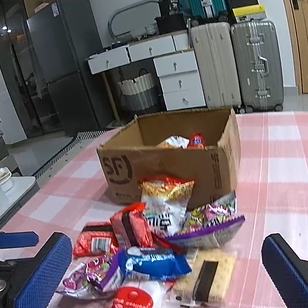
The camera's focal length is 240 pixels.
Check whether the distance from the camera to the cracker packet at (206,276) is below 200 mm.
no
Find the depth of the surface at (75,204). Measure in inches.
About 19.0 in.
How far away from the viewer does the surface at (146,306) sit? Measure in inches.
It's about 8.6 in away.
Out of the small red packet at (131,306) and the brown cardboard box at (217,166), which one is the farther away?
The more distant is the brown cardboard box.
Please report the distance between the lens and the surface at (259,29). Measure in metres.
That's 1.647 m.
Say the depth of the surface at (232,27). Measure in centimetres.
The depth is 176.9 cm.
